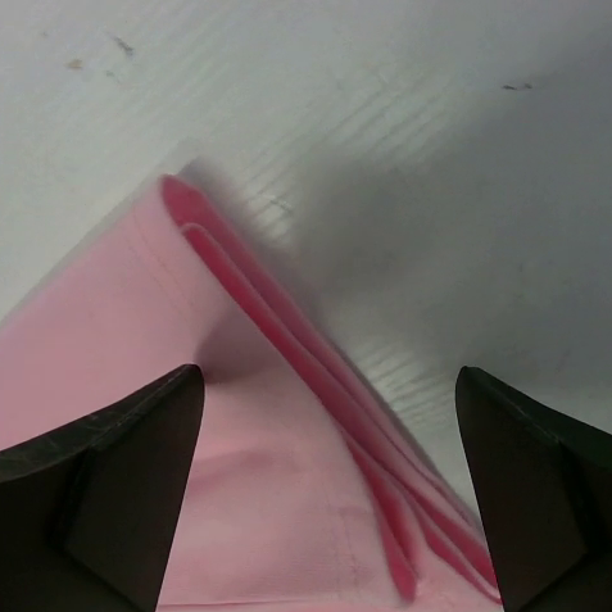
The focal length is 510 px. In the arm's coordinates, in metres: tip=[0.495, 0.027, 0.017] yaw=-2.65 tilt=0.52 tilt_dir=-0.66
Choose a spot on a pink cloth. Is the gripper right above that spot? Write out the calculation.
Pink cloth: pixel (316, 513)
Going straight down, the gripper lands at: (325, 357)
Error right in the picture ≈ -0.002 m
Error up in the picture ≈ -0.061 m
Picture right, in the arm's axes = (cos(yaw), sin(yaw)) = (cos(-2.65), sin(-2.65)) = (-0.882, -0.472)
Picture up, in the arm's axes = (-sin(yaw), cos(yaw)) = (0.472, -0.882)
Move = error right · picture right + error up · picture up = -0.002 · (-0.882, -0.472) + (-0.061) · (0.472, -0.882) = (-0.027, 0.055) m
New position = tip + move = (0.495, 0.027) + (-0.027, 0.055) = (0.468, 0.082) m
Length of the move = √((-0.027)² + 0.055²) = 0.061 m
Lined up (within 0.02 m)? 0.061 ≥ 0.02, so no
